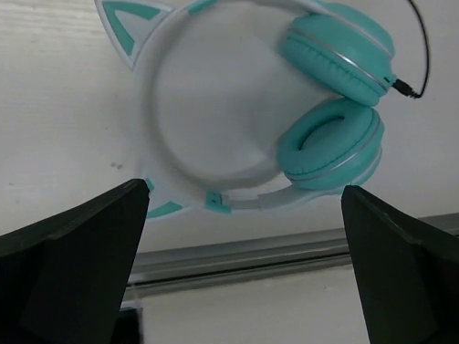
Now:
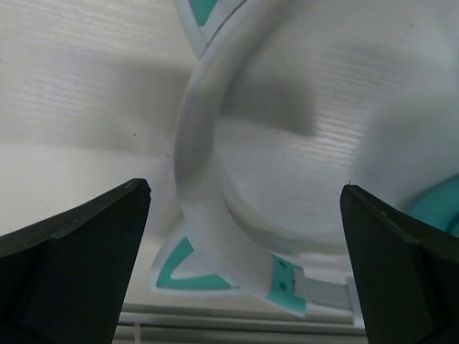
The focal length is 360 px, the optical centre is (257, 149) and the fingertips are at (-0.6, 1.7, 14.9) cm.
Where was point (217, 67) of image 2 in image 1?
[142, 76]
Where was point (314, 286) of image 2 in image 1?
[236, 202]
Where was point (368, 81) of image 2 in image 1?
[228, 72]
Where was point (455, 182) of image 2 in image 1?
[299, 120]
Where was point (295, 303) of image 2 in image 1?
[223, 209]
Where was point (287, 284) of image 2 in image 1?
[217, 200]
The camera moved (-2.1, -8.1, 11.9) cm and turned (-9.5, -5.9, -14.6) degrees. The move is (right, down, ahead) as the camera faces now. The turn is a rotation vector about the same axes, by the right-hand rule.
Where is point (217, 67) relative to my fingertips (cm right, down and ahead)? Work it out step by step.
Same point in image 1: (142, 76)
Lens distortion: small
With the camera's turn undone = (142, 76) rotated by (9.5, 5.9, 14.6) degrees = (206, -9)
Disparity in y = -9 - 67 = -76 px
Pixels from centre = -9 - 149 = -158 px
Depth = (focal length × move down - pixels from centre × move ahead) / disparity = (360 × (-8.1) - (-158) × 11.9) / (-76) = (-2916 - (-1880.2)) / (-76) = -1035.8 / (-76) = 13.6 cm
Right of the camera = (x - centre x) × depth / focal length = (217 - 257) × 13.6 / 360 = -1.5 cm
Down from the camera = (y - centre y) × depth / focal length = (67 - 149) × 13.6 / 360 = -3.1 cm
Offset = (right, down, depth) - fingertips = (-1.5, -3.1, 13.6) - (-0.6, 1.7, 14.9) = (-0.9, -4.8, -1.3) cm
Would the fingertips close on that exact spot? no
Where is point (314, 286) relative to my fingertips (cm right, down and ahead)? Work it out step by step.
Same point in image 1: (236, 202)
Lens distortion: small
With the camera's turn undone = (236, 202) rotated by (9.5, 5.9, 14.6) degrees = (268, 140)
Disparity in y = 140 - 286 = -146 px
Pixels from centre = 140 - 149 = -9 px
Depth = (focal length × move down - pixels from centre × move ahead) / disparity = (360 × (-8.1) - (-9) × 11.9) / (-146) = (-2916 - (-107.1)) / (-146) = -2808.9 / (-146) = 19.2 cm
Right of the camera = (x - centre x) × depth / focal length = (314 - 257) × 19.2 / 360 = 3.0 cm
Down from the camera = (y - centre y) × depth / focal length = (286 - 149) × 19.2 / 360 = 7.3 cm
Offset = (right, down, depth) - fingertips = (3.0, 7.3, 19.2) - (-0.6, 1.7, 14.9) = (3.6, 5.6, 4.3) cm
Would the fingertips close on that exact spot? no
